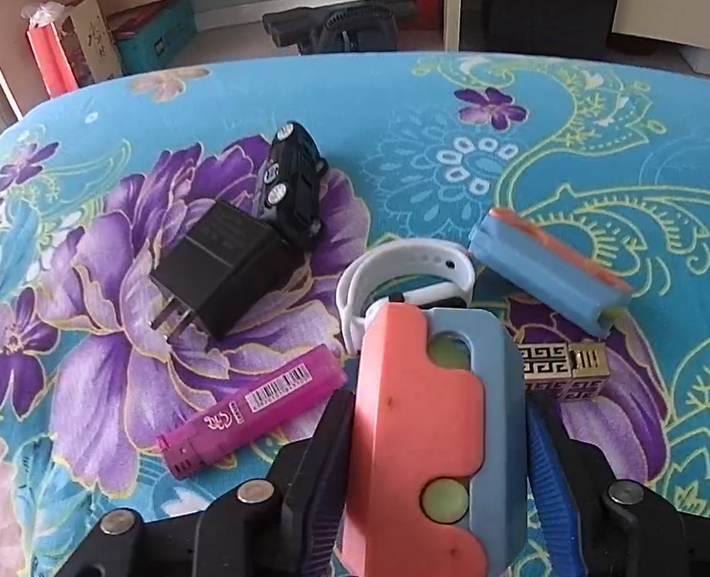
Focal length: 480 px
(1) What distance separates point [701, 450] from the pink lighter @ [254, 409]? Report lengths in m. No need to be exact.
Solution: Roughly 0.18 meters
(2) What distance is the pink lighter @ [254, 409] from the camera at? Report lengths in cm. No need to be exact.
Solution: Roughly 17 centimeters
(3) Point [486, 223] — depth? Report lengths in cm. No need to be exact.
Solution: Roughly 19 centimeters
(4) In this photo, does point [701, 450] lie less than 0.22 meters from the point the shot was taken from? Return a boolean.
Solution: True
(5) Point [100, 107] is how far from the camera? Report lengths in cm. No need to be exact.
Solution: Roughly 35 centimeters
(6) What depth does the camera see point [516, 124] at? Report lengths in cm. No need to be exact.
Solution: Roughly 26 centimeters
